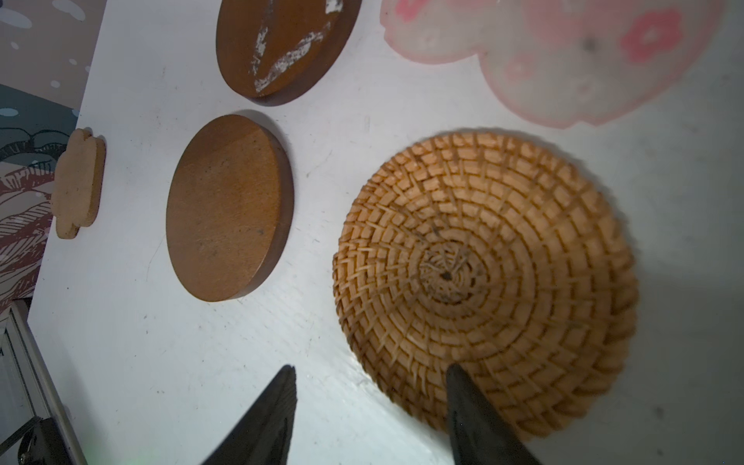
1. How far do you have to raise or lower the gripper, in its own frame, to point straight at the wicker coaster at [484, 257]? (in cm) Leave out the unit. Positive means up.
3.5
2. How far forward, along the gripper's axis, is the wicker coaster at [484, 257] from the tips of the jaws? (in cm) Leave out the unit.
1.9
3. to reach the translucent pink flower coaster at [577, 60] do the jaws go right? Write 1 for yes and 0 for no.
1
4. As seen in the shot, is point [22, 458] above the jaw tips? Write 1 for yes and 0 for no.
0
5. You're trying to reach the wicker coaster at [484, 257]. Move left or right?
right
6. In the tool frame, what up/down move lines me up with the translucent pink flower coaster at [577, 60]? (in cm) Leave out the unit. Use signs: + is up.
9.6
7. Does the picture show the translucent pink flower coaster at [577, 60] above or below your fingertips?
above
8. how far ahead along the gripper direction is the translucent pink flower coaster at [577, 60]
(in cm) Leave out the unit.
4.4
